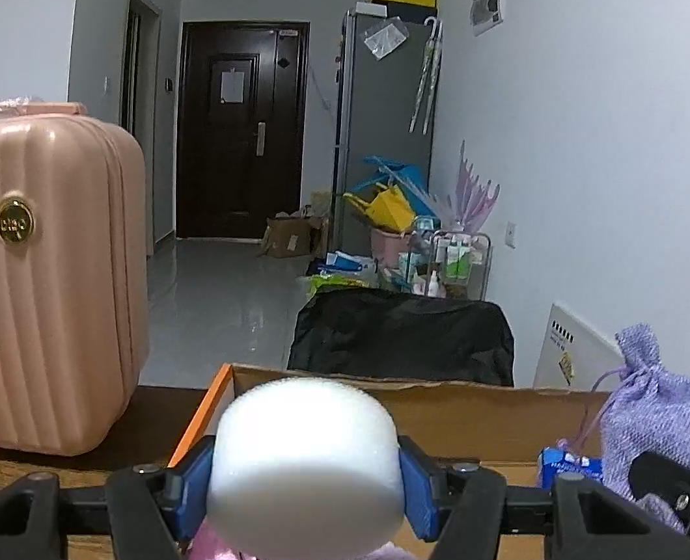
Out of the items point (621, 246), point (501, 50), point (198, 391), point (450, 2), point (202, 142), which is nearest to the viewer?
point (198, 391)

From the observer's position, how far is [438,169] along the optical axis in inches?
105.86

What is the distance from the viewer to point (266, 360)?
2.26 metres

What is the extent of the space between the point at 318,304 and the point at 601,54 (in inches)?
40.57

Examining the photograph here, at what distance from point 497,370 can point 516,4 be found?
1.43 m

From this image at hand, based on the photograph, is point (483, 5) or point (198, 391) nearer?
point (198, 391)

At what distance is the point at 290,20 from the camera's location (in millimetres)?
4078

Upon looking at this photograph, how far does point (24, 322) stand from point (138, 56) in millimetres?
3795

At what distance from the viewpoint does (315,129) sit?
4.44 m

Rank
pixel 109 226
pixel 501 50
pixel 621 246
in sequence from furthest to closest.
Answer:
1. pixel 501 50
2. pixel 621 246
3. pixel 109 226

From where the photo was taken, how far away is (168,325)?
2539 mm

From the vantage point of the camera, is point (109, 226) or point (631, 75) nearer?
point (109, 226)

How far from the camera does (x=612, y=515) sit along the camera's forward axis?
79mm

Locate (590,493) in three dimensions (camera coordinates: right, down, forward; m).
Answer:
(0.053, 0.043, 0.086)

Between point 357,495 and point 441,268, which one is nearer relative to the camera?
point 357,495

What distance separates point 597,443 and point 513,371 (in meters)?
1.32

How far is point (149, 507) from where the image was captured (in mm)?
80

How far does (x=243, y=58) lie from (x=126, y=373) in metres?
4.46

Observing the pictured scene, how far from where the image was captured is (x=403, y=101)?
273.0 centimetres

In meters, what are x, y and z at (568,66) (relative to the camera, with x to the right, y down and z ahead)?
(0.689, -0.664, 1.280)

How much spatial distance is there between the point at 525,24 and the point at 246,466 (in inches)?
74.14

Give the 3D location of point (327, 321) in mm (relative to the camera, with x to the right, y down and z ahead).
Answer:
(-39, 95, 1112)

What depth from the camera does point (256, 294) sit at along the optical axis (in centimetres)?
314.2
